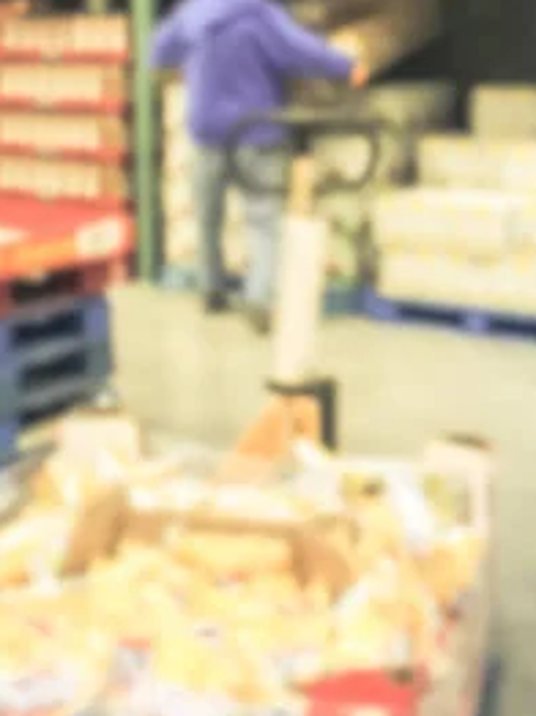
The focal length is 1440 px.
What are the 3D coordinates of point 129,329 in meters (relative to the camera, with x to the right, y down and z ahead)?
(-0.68, -0.14, 7.08)

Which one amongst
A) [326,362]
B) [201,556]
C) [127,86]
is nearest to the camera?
[201,556]

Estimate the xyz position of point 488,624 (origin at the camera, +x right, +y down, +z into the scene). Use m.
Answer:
(0.49, 0.59, 3.26)

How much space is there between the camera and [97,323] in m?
4.69

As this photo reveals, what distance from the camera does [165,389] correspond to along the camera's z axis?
19.5 ft

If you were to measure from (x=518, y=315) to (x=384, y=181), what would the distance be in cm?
106

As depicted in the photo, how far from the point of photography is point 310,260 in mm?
3730

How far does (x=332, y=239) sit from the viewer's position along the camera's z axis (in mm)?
7289

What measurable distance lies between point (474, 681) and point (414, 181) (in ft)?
15.9

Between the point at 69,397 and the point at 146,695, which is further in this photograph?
the point at 69,397

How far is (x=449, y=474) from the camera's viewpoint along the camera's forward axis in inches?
129

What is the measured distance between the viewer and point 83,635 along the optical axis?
2545 millimetres

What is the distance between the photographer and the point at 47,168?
8.66m

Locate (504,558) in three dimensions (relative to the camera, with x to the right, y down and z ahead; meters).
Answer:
(0.66, 0.56, 4.10)

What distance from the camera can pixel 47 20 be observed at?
337 inches

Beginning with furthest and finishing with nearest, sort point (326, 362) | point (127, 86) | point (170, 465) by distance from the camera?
point (127, 86) > point (326, 362) > point (170, 465)

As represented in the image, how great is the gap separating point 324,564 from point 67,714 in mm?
549

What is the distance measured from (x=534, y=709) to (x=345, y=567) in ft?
2.79

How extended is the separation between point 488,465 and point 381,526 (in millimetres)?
407

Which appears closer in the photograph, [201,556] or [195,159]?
[201,556]

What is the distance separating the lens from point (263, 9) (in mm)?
6596

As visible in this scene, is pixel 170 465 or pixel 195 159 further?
pixel 195 159

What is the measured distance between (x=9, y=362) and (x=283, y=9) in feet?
10.9
